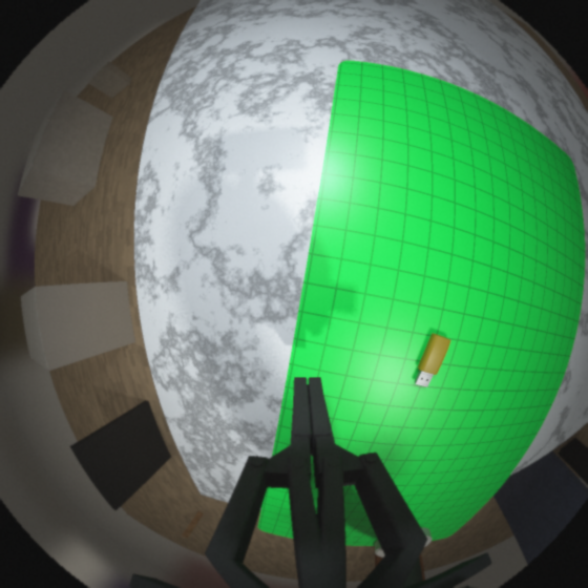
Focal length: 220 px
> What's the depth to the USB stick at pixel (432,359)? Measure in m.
0.139 m.
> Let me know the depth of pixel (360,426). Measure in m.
0.161 m.
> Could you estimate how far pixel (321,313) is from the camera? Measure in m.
0.161 m.
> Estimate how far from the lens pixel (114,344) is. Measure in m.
1.059 m.
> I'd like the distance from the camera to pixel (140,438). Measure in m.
1.077 m.
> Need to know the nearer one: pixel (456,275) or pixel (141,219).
Pixel (456,275).
